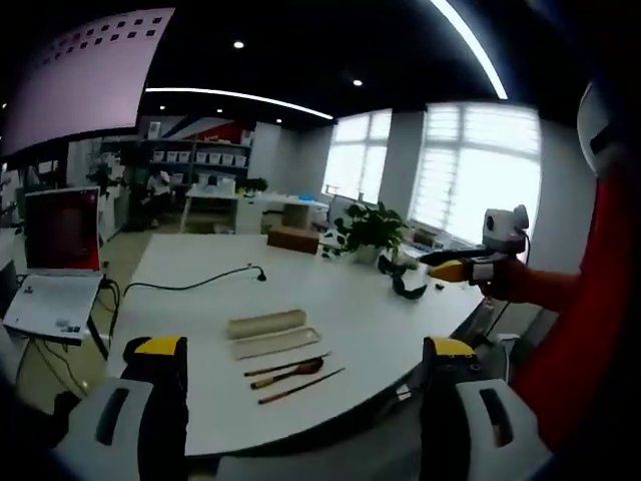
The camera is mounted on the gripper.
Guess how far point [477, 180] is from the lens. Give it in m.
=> Around 1.97 metres
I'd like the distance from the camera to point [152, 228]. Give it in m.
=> Around 3.12 metres
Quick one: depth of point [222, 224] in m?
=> Around 3.66 metres
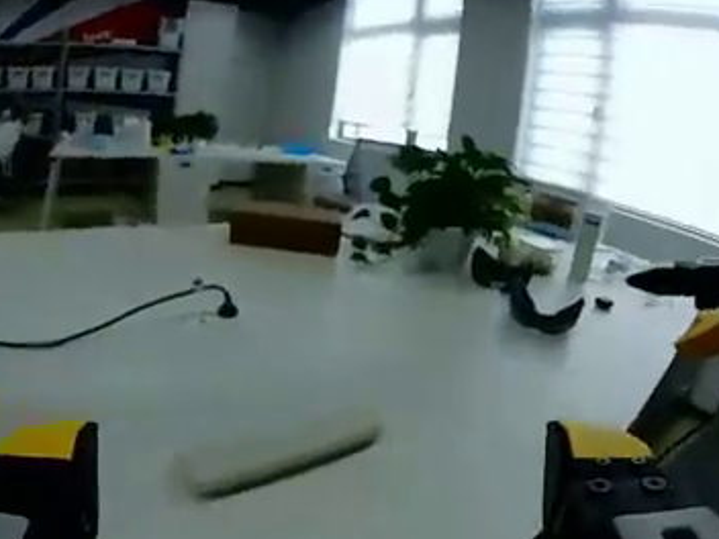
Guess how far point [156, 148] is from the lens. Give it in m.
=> Around 3.26 metres
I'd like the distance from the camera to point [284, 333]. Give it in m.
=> Around 0.72 metres
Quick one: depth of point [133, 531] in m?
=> Around 0.30 metres
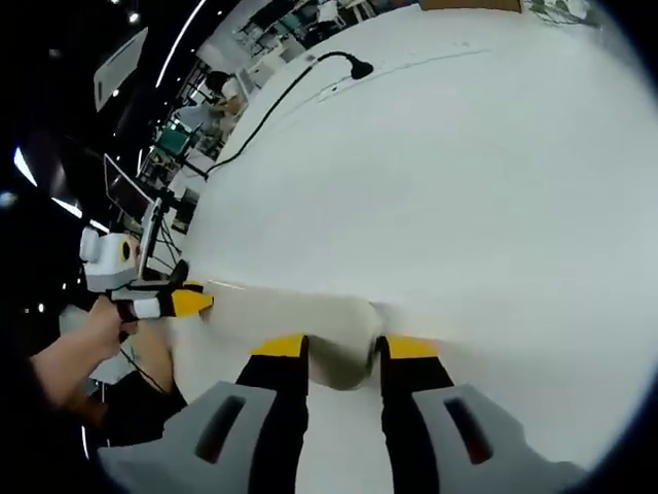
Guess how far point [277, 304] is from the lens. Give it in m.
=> Around 0.15 metres
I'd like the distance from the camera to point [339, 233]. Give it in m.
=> Around 0.18 metres
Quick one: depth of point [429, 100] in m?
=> Around 0.18 metres
